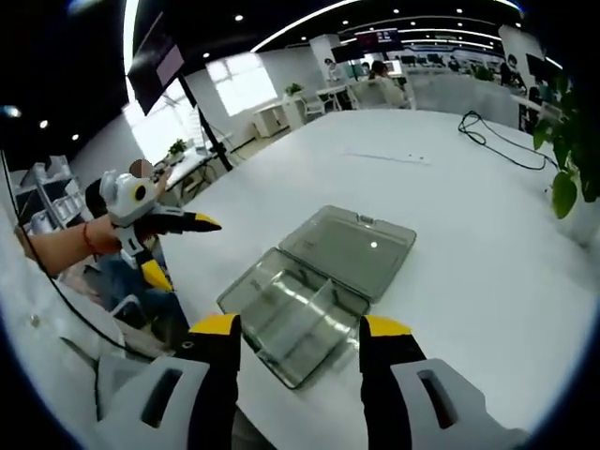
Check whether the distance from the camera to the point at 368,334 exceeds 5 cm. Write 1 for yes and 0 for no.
1

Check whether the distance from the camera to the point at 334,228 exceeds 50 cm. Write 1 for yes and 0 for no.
0

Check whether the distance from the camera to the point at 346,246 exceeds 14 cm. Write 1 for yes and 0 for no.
1

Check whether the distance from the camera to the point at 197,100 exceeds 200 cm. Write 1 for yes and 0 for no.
1

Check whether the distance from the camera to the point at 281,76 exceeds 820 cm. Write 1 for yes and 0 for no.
0

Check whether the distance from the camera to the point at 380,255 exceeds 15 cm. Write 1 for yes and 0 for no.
1

